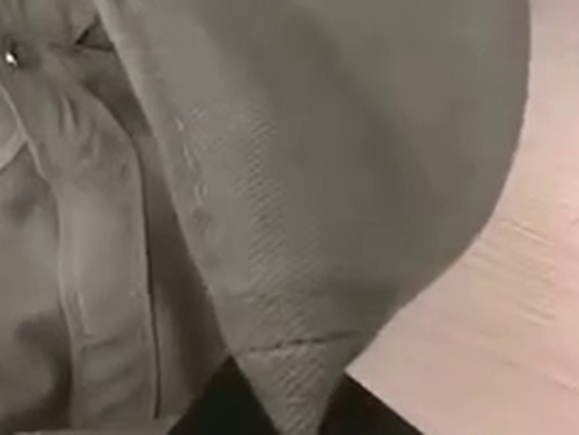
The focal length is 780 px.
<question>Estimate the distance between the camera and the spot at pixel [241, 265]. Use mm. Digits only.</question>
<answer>99</answer>
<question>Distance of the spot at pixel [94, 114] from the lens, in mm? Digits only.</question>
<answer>128</answer>
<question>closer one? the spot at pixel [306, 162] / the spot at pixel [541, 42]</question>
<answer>spot at pixel [306, 162]</answer>
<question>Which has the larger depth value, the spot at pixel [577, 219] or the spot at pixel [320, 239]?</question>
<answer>spot at pixel [577, 219]</answer>
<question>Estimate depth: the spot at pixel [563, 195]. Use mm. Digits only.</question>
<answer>147</answer>
